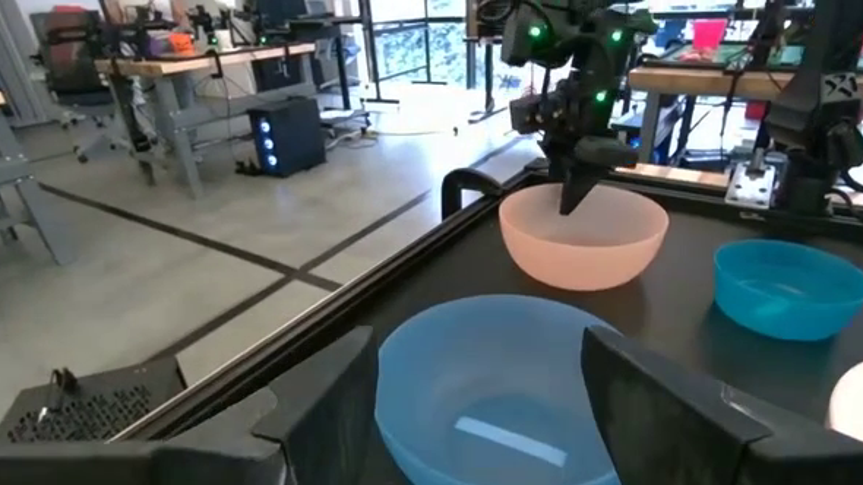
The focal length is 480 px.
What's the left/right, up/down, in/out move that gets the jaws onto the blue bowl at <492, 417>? right by 3.0 cm; down by 16.3 cm; forward by 18.8 cm
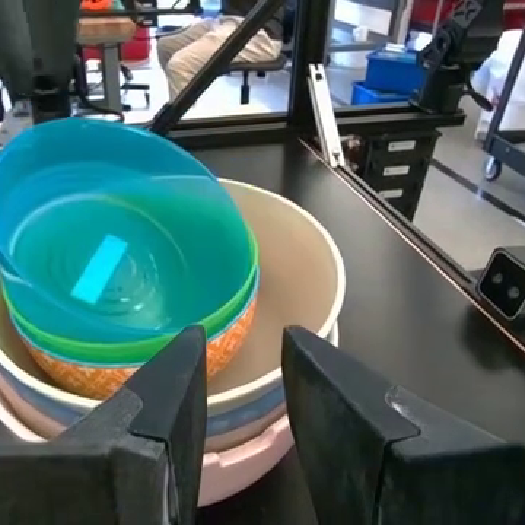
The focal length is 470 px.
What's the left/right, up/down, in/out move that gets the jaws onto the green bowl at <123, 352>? left by 3.9 cm; down by 3.6 cm; forward by 5.9 cm
